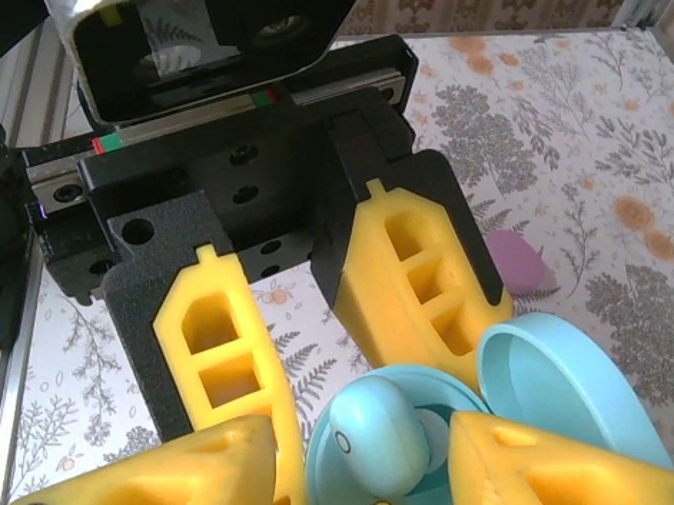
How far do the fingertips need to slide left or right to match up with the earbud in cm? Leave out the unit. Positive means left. -0.2
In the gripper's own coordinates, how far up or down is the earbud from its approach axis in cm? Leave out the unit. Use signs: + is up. +0.5
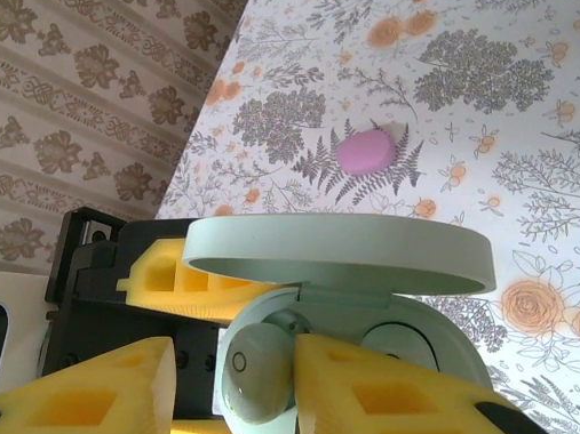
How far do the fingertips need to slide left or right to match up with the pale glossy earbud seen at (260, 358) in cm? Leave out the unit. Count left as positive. -0.5
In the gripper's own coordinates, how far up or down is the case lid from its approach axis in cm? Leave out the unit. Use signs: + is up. +3.3
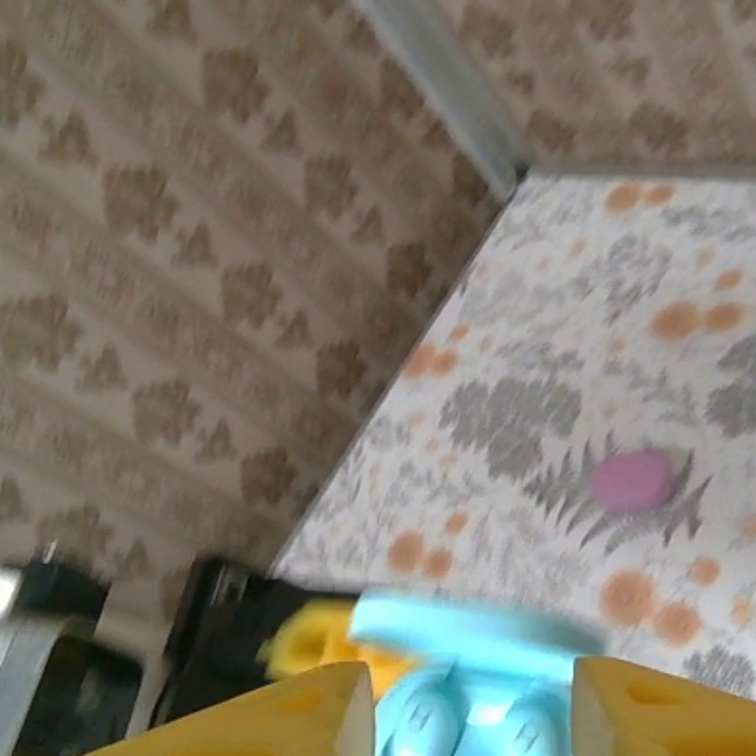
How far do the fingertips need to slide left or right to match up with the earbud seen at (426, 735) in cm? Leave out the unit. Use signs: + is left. +0.9
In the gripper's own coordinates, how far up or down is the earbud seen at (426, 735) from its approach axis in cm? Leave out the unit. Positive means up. -7.1
